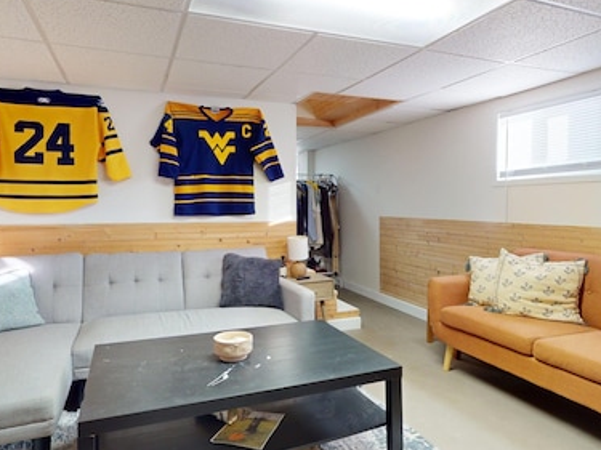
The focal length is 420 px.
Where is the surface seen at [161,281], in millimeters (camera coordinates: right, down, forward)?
(-1015, 403, 3083)

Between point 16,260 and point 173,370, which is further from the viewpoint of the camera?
point 16,260

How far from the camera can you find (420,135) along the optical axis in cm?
453

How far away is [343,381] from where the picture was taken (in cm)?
175

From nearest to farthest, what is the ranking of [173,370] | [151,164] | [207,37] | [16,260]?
[173,370] → [207,37] → [16,260] → [151,164]

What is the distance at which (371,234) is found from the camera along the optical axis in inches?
215

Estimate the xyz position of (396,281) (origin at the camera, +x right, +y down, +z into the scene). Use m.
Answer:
(1.10, 0.64, 4.91)

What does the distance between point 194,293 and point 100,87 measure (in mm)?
1745

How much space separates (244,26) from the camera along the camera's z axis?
6.96 ft

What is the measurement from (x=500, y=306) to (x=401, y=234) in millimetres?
2029

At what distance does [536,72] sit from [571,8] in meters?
1.01

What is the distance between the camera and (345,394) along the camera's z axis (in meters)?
2.15

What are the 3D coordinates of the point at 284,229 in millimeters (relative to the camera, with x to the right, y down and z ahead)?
(-149, 39, 3886)

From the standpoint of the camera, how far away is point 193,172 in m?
3.47

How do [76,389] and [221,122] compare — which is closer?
[76,389]

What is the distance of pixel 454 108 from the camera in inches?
158

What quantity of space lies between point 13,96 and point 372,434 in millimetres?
3223

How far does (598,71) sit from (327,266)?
3846mm

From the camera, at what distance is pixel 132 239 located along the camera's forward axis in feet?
11.1

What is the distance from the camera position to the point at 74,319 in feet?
9.18

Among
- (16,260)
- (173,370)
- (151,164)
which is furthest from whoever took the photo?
(151,164)

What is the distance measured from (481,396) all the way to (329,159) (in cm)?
428
